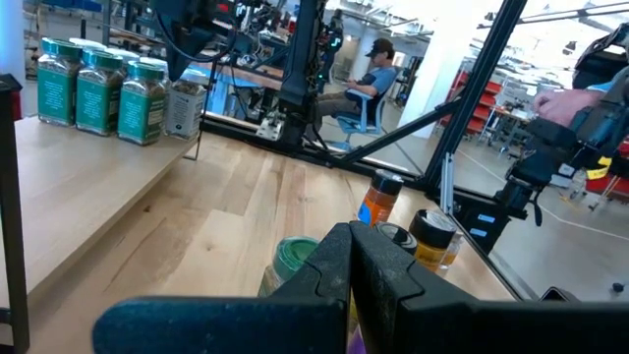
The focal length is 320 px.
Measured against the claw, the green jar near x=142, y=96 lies left.
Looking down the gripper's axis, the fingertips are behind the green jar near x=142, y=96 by 33 cm.
